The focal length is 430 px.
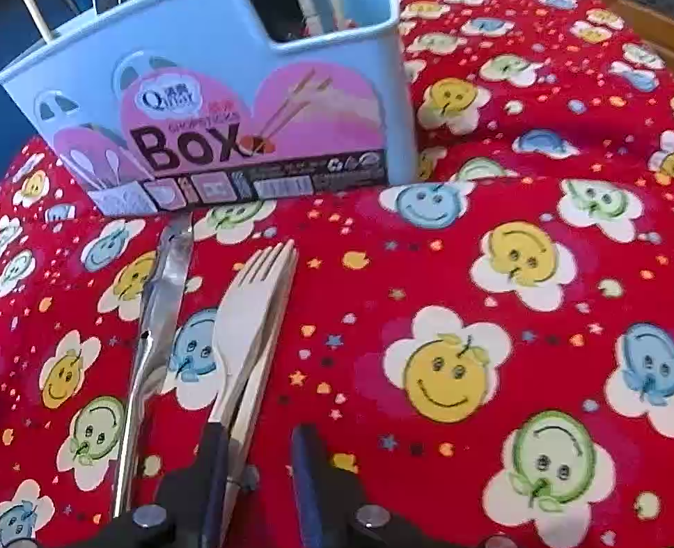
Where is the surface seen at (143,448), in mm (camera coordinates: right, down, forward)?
(-67, 61, 130)

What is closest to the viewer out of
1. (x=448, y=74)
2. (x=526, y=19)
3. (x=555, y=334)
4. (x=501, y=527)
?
(x=501, y=527)

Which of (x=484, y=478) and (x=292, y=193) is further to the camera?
(x=292, y=193)

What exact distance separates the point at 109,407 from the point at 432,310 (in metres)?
0.127

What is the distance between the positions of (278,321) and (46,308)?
0.451 feet

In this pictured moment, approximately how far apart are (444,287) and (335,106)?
3.12 inches

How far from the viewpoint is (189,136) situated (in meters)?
0.172

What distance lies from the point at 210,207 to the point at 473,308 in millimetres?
137

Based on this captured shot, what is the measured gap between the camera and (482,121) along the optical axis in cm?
20.8

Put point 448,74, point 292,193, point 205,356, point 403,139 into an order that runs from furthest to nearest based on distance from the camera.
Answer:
point 448,74 > point 292,193 > point 403,139 > point 205,356

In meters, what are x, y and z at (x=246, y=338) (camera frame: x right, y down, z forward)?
(-0.030, 0.021, 0.140)

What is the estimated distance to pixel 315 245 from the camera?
169 mm

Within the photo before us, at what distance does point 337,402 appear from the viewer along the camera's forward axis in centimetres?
12.8

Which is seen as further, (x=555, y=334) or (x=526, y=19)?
(x=526, y=19)

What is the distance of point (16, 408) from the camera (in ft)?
0.513

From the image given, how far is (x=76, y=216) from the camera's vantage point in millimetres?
262

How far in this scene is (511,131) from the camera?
0.206 metres

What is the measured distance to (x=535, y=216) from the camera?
0.154 meters

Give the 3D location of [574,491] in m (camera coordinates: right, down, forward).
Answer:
(0.070, 0.056, 0.096)

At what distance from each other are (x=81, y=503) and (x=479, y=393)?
146mm

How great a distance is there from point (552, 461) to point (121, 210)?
0.238 metres

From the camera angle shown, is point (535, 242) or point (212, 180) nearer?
point (535, 242)

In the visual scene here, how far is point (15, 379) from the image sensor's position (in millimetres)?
168
